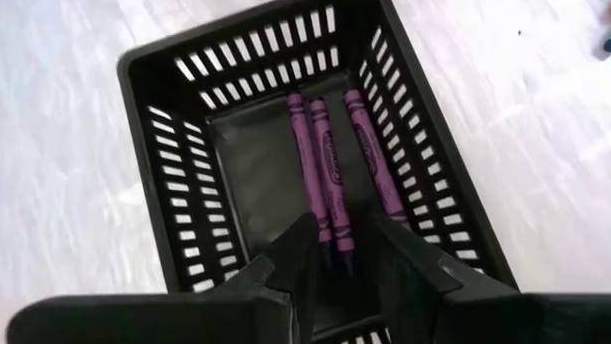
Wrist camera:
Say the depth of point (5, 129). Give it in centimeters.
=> 19.0
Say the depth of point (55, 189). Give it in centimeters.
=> 18.1
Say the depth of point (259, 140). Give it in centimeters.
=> 17.5
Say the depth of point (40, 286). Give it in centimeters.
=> 17.0
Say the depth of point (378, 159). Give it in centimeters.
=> 16.0
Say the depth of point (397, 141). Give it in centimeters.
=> 15.2
